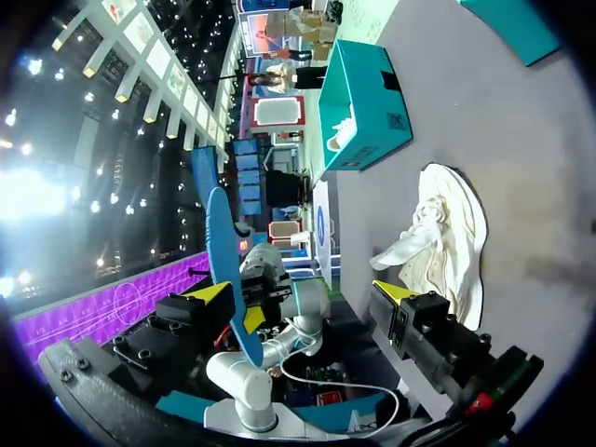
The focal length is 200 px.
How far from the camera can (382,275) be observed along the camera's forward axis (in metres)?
0.56

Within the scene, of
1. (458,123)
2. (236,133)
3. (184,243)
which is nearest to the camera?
(458,123)

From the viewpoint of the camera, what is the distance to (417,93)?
30.9 cm

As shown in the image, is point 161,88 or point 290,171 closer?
point 161,88

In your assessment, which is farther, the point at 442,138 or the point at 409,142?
the point at 409,142

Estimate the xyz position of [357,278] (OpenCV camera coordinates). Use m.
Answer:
(0.238, 0.280, 0.798)

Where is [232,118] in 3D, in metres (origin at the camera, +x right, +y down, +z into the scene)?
(-3.121, -4.274, 7.760)

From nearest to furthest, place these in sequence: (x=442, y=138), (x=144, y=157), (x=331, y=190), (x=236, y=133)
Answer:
(x=442, y=138) → (x=331, y=190) → (x=144, y=157) → (x=236, y=133)

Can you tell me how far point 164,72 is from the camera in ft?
13.57

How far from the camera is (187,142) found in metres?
6.44

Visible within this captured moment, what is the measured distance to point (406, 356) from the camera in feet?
0.20

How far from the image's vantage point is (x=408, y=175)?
1.340 feet

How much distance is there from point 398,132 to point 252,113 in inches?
321.71

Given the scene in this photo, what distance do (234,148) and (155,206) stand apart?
3879 mm

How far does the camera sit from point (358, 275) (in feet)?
2.61

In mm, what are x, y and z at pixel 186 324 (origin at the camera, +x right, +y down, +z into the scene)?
(-46, 45, 61)

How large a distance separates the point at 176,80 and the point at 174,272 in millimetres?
7076

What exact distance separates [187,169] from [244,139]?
8.731ft

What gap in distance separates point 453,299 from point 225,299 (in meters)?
0.26

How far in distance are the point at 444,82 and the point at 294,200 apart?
7.50 meters

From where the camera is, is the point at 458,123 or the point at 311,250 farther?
the point at 311,250

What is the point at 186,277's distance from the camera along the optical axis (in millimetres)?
6645

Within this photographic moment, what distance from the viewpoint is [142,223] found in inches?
182.32
